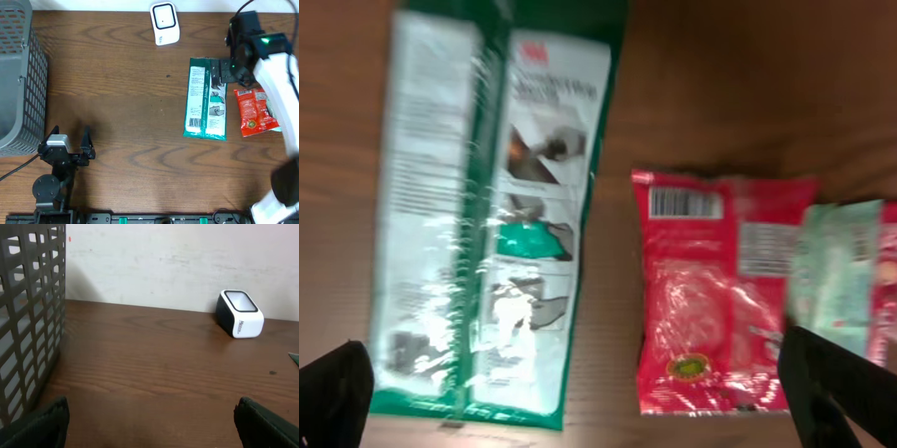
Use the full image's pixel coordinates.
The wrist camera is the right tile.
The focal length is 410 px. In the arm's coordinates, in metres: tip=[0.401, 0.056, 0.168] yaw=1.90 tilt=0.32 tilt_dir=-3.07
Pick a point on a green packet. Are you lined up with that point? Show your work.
Green packet: at (488, 213)
Where the gripper would land: (545, 247)
Error right in the picture ≈ -0.035 m
Error up in the picture ≈ 0.021 m
Picture right, in the arm's axes = (cos(yaw), sin(yaw)) = (cos(1.90), sin(1.90)) = (-0.323, 0.946)
Picture up, in the arm's axes = (-sin(yaw), cos(yaw)) = (-0.946, -0.323)
Move = error right * picture right + error up * picture up = -0.035 * (-0.323, 0.946) + 0.021 * (-0.946, -0.323) = (-0.009, -0.040) m
New position = tip + move = (0.401, 0.056) + (-0.009, -0.040) = (0.392, 0.016) m
Length of the move = sqrt((-0.009)^2 + (-0.040)^2) = 0.041 m
Lined up (within 0.02 m)? 0.041 >= 0.02, so no
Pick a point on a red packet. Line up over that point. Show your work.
Red packet: at (713, 293)
Where the gripper would land: (545, 247)
Error right in the picture ≈ 0.101 m
Error up in the picture ≈ -0.026 m
Picture right, in the arm's axes = (cos(yaw), sin(yaw)) = (cos(1.90), sin(1.90)) = (-0.323, 0.946)
Picture up, in the arm's axes = (-sin(yaw), cos(yaw)) = (-0.946, -0.323)
Move = error right * picture right + error up * picture up = 0.101 * (-0.323, 0.946) + (-0.026) * (-0.946, -0.323) = (-0.008, 0.104) m
New position = tip + move = (0.401, 0.056) + (-0.008, 0.104) = (0.393, 0.160) m
Length of the move = sqrt((-0.008)^2 + 0.104^2) = 0.104 m
Lined up already (within 0.02 m)? 0.104 >= 0.02, so no
